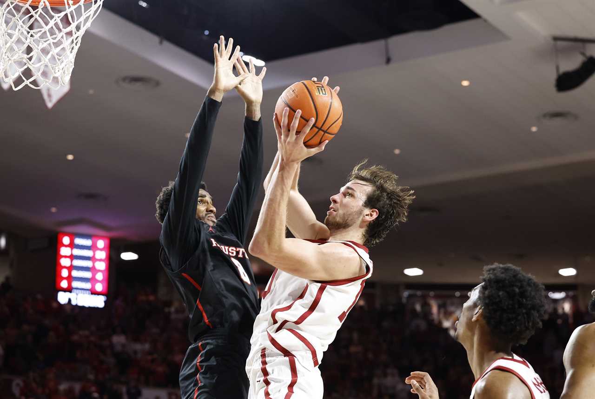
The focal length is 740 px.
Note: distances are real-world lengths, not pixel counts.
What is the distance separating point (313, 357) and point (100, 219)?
1402cm

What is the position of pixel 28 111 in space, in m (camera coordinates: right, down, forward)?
(-3.60, -1.18, 9.91)

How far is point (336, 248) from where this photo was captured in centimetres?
278

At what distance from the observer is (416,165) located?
37.7 ft

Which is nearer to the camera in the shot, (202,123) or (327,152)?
(202,123)

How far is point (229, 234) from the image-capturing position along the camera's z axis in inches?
143

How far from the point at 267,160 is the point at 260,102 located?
8.17 metres

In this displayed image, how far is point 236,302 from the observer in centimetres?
325

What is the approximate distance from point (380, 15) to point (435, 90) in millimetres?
1276

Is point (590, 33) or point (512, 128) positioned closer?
point (590, 33)

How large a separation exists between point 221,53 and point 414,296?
22.3 meters

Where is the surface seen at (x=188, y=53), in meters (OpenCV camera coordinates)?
(-1.29, -1.73, 8.82)

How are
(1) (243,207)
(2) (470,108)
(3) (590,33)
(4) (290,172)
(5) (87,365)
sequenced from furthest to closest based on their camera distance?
(5) (87,365), (2) (470,108), (3) (590,33), (1) (243,207), (4) (290,172)

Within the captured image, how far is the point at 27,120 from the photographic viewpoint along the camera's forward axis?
33.7 ft

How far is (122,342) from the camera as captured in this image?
15.4m

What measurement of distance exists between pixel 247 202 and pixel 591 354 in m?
1.74

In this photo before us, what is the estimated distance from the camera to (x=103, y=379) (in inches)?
513

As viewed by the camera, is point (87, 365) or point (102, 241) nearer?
point (87, 365)

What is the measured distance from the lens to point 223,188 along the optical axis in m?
13.0

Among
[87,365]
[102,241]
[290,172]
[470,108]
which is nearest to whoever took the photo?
[290,172]

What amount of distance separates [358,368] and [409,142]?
690cm

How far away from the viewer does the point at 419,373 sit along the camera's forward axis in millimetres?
3080

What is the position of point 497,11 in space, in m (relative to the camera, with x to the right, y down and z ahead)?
(1.92, -1.80, 7.11)
